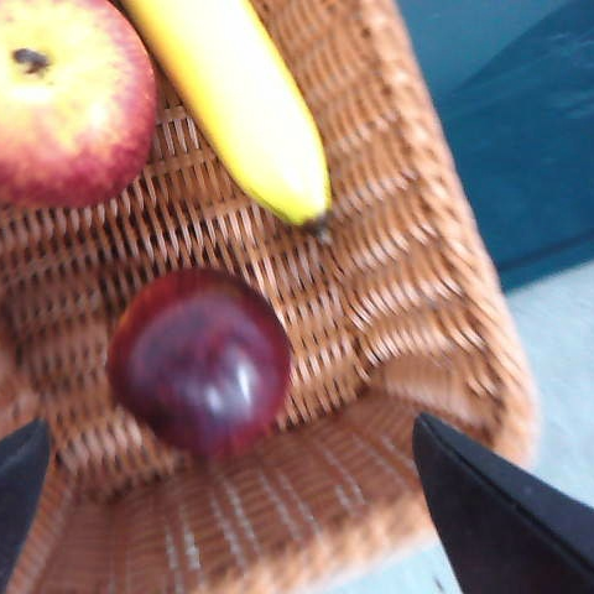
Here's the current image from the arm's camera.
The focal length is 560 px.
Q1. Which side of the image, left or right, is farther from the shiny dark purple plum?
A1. right

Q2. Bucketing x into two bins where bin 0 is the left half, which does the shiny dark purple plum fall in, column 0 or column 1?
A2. column 0

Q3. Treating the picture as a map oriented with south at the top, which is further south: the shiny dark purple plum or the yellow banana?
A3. the yellow banana

